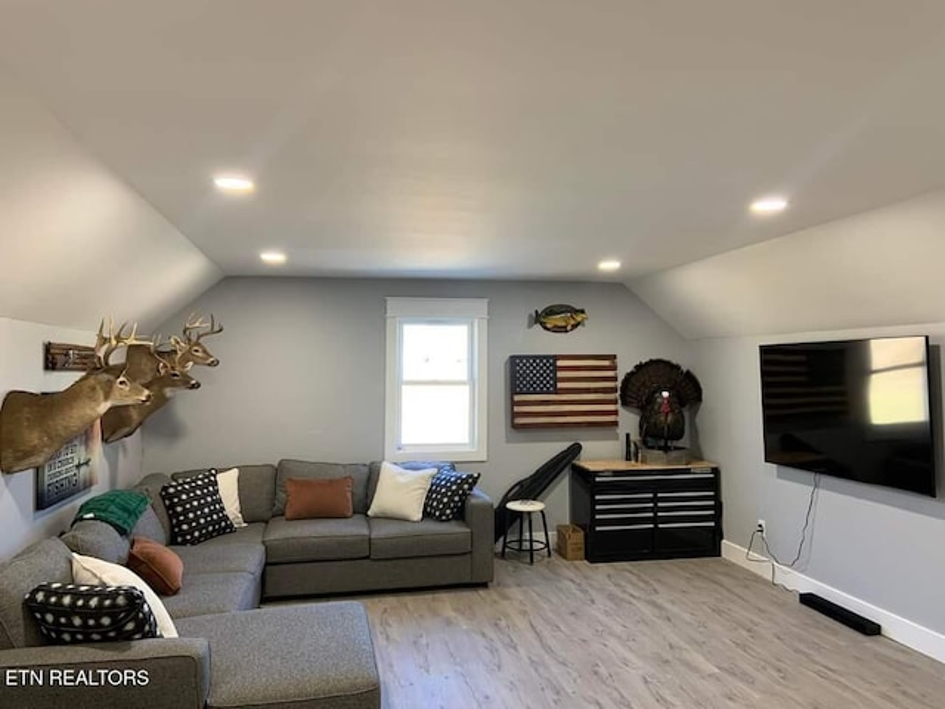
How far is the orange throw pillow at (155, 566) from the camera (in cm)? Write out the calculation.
Opposite edges: (132, 540), (181, 586)
Physical span: about 35.5 cm
Span in the image = sqrt((181 - 132)^2 + (586 - 540)^2) = 67 px
Focal length: about 630 px
Distance = focal length * physical span / span in the image = 630 * 35.5 / 67 = 333.8 cm
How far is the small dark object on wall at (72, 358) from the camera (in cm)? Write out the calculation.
Opposite edges: (43, 355), (95, 359)
Physical span: about 29.7 cm
Span in the image = sqrt((95 - 43)^2 + (359 - 355)^2) = 52 px
Distance = focal length * physical span / span in the image = 630 * 29.7 / 52 = 359.8 cm
